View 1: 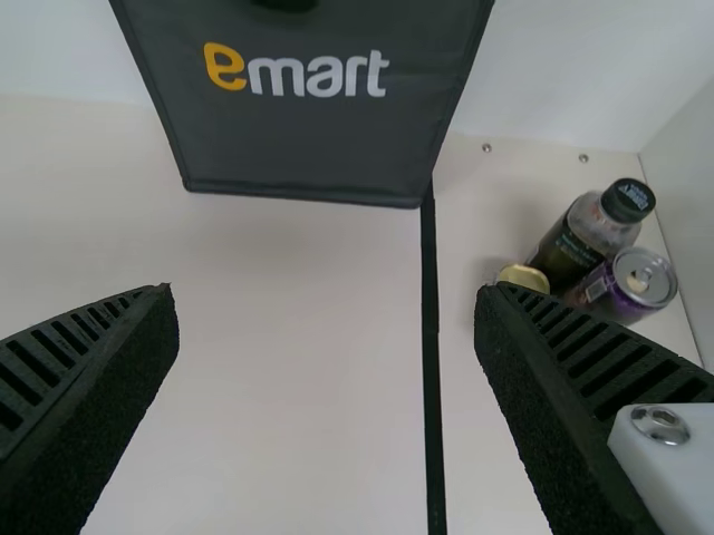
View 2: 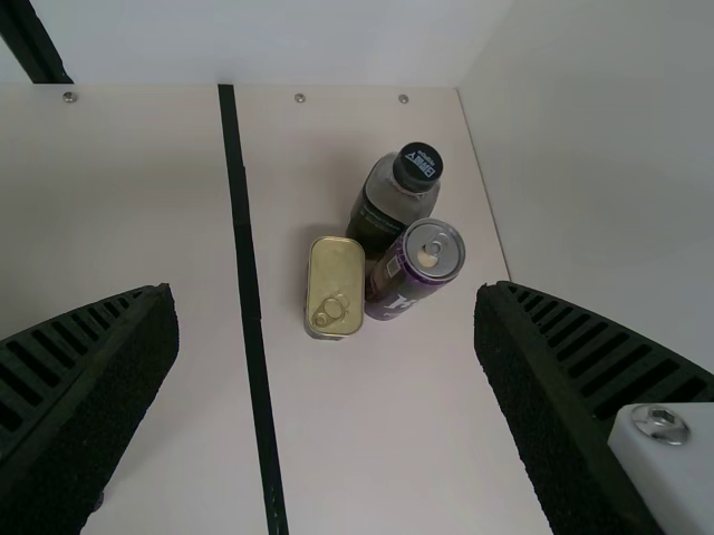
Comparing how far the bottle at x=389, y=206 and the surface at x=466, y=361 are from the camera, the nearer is the bottle at x=389, y=206.
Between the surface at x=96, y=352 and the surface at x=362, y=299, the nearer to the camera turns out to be the surface at x=96, y=352.
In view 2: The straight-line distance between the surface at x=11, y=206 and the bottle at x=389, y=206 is 0.375 m.
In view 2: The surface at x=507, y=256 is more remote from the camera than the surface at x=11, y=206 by 0.115 m.
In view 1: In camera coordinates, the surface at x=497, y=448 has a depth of 0.430 m.
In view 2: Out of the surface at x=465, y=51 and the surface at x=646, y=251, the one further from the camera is the surface at x=465, y=51.
